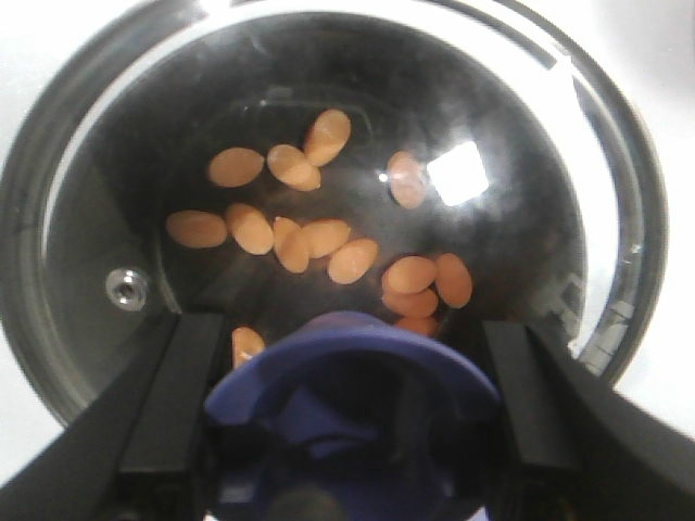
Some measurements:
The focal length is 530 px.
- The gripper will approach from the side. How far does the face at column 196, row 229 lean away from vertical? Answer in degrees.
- About 86°.
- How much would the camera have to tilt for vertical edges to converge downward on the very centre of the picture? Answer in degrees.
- About 14°.
